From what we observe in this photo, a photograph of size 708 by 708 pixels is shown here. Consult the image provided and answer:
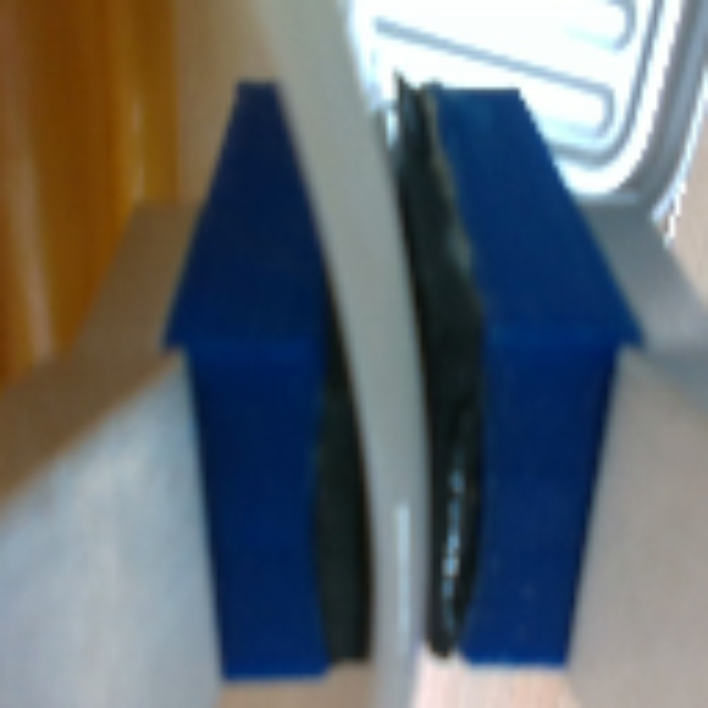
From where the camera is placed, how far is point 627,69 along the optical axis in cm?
32.0

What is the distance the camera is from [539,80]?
0.318 metres

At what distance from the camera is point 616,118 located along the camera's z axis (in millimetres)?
327

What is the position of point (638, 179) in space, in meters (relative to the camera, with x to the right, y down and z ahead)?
(0.139, -0.063, 0.337)

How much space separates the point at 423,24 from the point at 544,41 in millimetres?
57

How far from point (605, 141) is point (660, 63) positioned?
36mm

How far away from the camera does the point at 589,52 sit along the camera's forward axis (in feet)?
1.043

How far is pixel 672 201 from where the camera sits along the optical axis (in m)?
0.345

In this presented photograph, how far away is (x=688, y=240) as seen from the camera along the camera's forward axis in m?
0.352

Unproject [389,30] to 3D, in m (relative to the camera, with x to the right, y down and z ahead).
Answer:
(0.015, -0.107, 0.304)

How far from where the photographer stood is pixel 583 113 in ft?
1.066

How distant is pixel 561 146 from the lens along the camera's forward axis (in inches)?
12.91

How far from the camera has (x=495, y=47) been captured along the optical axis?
312mm

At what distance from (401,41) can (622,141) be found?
0.114m

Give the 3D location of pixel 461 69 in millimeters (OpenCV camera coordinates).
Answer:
(49, -97, 313)
